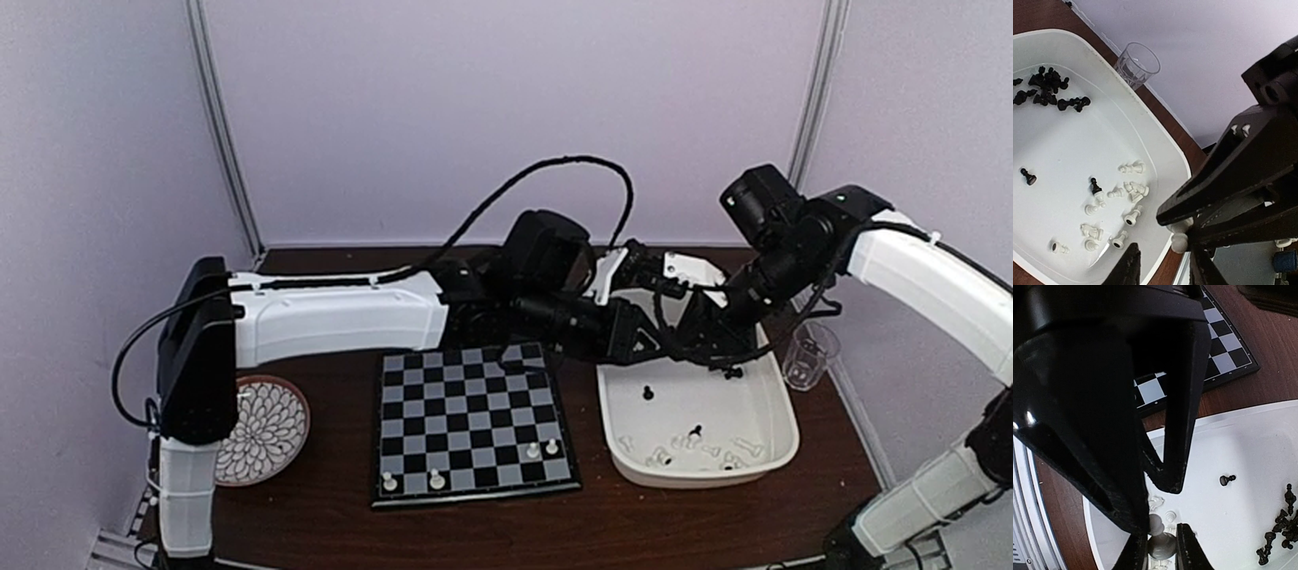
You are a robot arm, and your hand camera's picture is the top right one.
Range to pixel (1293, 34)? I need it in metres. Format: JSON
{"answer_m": 0.330}

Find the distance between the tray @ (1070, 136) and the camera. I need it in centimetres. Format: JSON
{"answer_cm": 29.7}

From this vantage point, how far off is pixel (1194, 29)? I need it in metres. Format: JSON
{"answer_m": 0.416}

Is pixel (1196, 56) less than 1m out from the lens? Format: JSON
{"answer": true}

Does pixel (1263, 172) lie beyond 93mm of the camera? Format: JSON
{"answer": false}

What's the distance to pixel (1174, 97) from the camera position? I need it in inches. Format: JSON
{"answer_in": 21.4}

